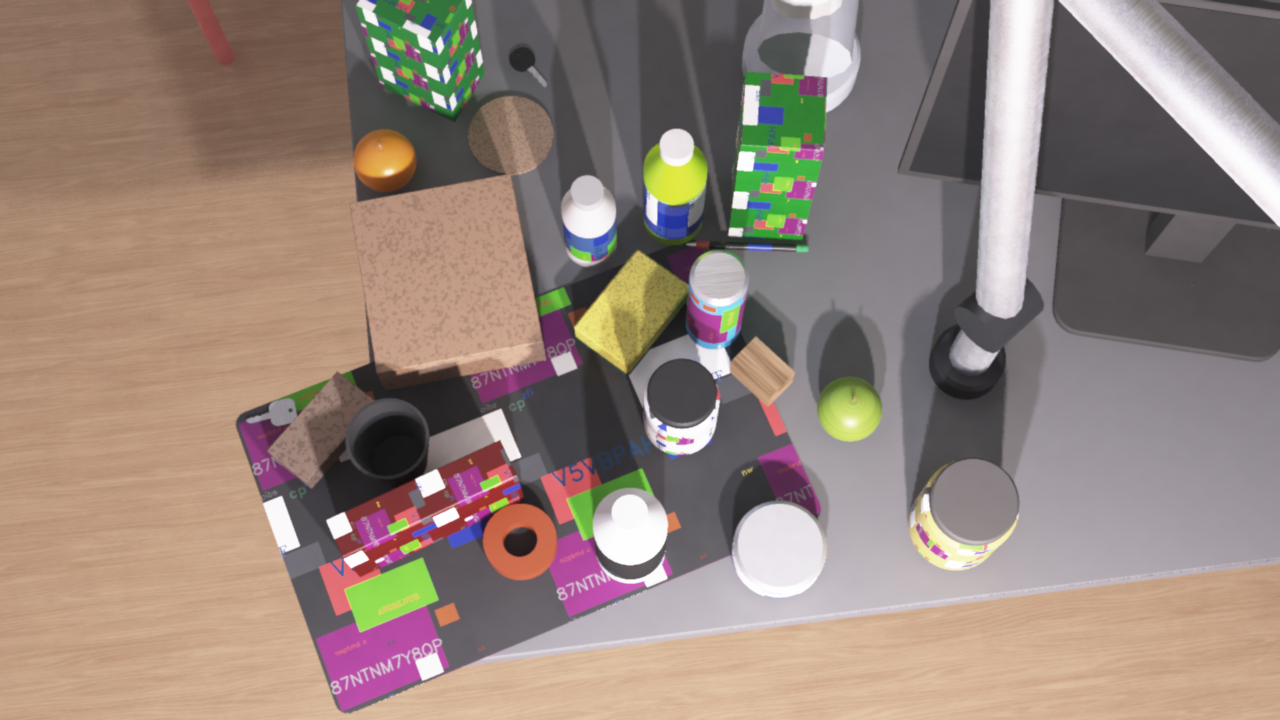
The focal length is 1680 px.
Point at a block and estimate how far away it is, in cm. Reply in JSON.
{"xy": [761, 371], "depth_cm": 156.9}
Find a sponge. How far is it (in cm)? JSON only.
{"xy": [632, 312], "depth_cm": 158.8}
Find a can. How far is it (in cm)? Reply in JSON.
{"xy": [716, 299], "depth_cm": 148.4}
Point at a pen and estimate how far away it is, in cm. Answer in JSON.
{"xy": [749, 246], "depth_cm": 163.6}
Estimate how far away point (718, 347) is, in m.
1.601
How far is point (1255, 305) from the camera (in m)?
1.616
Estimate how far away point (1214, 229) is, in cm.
155.3
